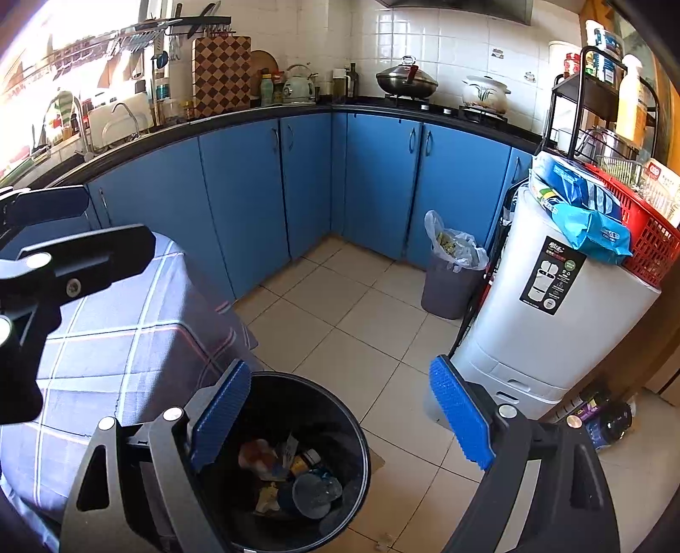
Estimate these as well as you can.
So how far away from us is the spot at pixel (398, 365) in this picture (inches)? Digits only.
36.2
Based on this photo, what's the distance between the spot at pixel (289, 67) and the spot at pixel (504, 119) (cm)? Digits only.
120.5
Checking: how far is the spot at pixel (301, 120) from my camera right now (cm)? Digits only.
93.6
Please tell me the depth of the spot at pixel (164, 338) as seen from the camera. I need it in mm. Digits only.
245
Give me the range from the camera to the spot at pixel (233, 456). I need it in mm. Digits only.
360
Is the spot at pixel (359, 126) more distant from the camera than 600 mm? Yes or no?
yes
